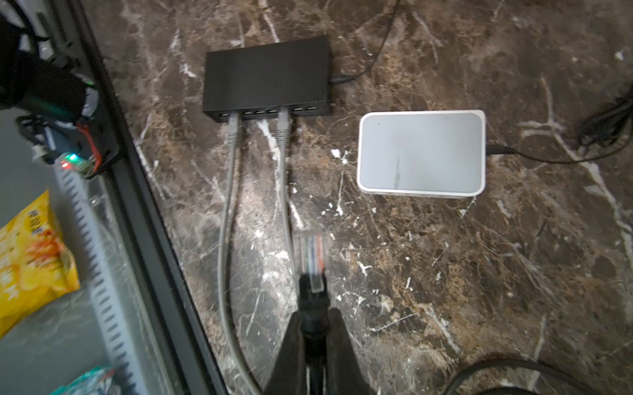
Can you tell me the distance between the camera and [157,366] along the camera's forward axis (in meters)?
0.250

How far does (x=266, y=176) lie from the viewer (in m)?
0.247

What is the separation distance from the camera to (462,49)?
0.710 feet

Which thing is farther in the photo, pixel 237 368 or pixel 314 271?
pixel 237 368

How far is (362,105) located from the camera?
232 mm

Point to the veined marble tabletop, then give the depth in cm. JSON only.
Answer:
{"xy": [445, 273], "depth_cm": 20.0}

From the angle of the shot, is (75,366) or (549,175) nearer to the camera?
(549,175)

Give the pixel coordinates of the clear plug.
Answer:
[310, 254]

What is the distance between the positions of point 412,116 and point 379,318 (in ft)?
0.579

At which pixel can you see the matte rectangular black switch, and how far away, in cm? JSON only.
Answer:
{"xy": [264, 79], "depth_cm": 22.9}

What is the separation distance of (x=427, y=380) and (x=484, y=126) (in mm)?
211

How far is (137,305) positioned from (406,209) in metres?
0.318

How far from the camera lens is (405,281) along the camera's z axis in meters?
0.206

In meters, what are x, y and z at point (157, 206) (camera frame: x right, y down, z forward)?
(-0.200, 0.012, 0.277)

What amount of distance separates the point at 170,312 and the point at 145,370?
0.066m

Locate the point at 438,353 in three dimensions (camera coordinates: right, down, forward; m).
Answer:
(0.107, 0.130, 0.195)

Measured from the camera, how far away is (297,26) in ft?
0.842

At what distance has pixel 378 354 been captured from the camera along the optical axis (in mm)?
205

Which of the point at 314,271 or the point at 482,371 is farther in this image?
the point at 482,371

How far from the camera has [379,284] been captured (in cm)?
21.1
